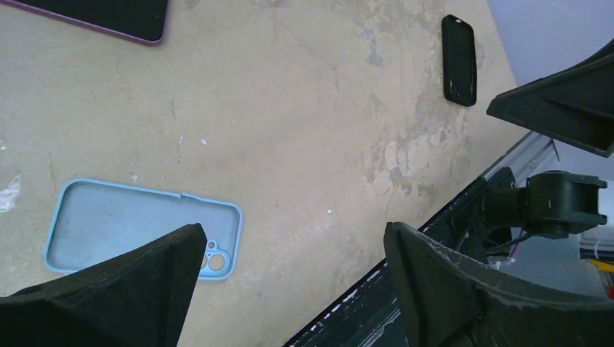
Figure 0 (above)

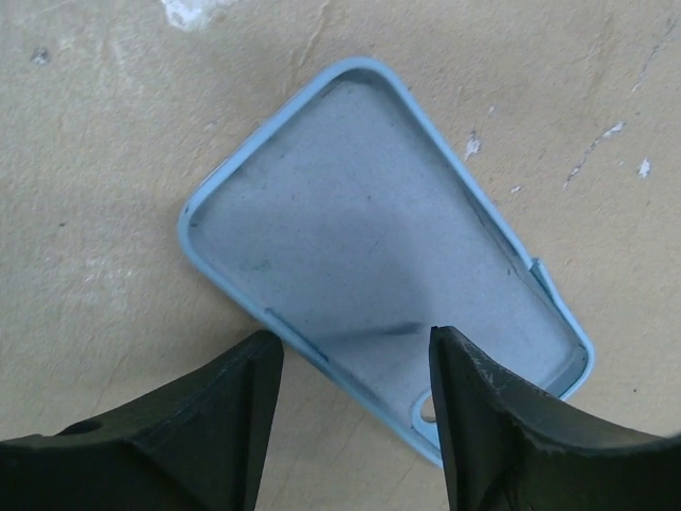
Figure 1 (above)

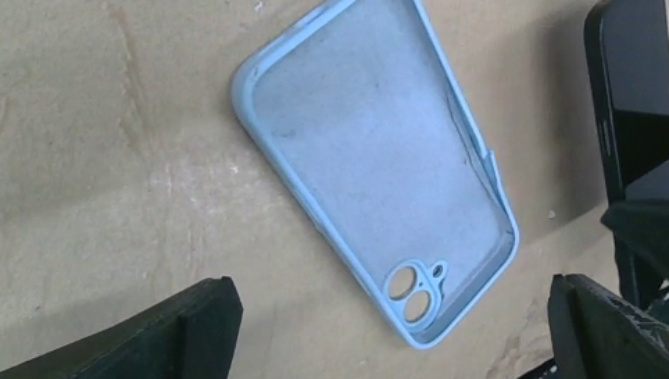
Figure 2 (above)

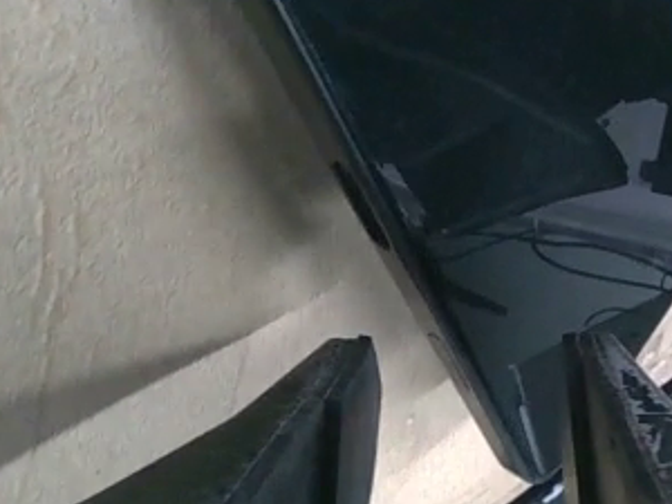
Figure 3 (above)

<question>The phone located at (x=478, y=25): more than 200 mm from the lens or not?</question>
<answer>no</answer>
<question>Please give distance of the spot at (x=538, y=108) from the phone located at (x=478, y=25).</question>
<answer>roughly 20 mm</answer>
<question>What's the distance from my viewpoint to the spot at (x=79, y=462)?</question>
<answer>roughly 149 mm</answer>
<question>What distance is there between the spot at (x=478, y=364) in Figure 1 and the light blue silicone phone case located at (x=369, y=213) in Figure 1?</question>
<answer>roughly 60 mm</answer>
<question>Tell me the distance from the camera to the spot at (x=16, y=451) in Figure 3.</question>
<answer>roughly 141 mm</answer>
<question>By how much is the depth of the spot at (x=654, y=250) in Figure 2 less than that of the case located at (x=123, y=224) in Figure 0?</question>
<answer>50 mm</answer>
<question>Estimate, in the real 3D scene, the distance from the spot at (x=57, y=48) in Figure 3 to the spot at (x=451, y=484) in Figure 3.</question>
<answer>roughly 155 mm</answer>
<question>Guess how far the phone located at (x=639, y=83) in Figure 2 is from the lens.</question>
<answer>roughly 230 mm</answer>
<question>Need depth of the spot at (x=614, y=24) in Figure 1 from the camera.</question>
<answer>roughly 138 mm</answer>
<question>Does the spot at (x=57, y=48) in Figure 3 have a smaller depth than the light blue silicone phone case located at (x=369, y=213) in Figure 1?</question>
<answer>yes</answer>
